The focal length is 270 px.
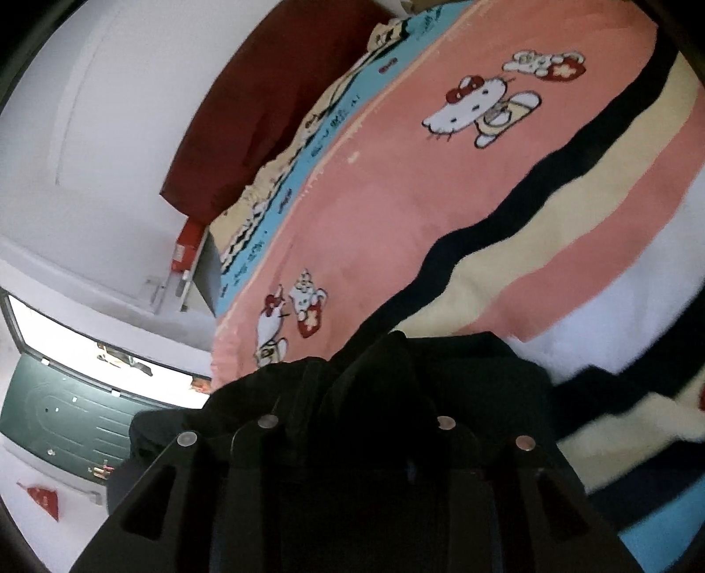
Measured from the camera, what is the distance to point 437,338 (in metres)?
0.206

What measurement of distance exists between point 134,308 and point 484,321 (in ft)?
4.884

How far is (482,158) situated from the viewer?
0.250 meters

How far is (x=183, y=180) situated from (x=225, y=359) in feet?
3.519

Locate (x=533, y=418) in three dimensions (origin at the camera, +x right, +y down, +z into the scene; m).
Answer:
(0.093, 0.063, 0.112)

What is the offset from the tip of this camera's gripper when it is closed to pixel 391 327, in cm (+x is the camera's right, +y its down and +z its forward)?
(3.4, -0.8, 15.1)

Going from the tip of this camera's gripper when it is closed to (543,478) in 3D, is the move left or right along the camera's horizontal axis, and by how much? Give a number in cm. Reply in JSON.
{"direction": "right", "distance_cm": 5.1}

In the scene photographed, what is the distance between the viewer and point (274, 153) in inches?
44.52

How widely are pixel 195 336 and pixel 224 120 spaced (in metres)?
1.112

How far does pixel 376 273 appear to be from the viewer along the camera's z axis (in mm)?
329

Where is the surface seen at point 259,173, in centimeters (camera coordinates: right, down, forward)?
(-47.1, -60.9, 114.3)

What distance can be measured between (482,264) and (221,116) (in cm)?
137.2

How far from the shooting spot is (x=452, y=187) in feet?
0.900

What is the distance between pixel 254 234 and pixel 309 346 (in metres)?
0.739

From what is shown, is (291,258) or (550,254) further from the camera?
(291,258)

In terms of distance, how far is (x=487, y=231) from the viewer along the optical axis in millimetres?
215

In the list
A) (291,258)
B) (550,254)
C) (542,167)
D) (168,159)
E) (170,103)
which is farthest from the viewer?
(168,159)

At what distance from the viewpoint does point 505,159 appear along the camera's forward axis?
22.3 centimetres

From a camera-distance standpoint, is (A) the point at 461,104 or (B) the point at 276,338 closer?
(A) the point at 461,104

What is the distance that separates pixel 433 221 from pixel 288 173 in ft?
2.587

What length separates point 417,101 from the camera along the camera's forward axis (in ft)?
1.341

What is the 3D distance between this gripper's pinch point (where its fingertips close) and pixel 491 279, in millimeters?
127

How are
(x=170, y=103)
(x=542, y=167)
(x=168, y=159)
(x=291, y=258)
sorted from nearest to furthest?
1. (x=542, y=167)
2. (x=291, y=258)
3. (x=170, y=103)
4. (x=168, y=159)

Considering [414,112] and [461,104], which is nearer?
[461,104]

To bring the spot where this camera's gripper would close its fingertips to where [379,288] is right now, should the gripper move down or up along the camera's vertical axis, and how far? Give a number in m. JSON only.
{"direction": "up", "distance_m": 0.050}

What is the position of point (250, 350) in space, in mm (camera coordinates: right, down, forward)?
(-245, 113, 576)

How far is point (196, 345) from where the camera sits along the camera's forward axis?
4.014 feet
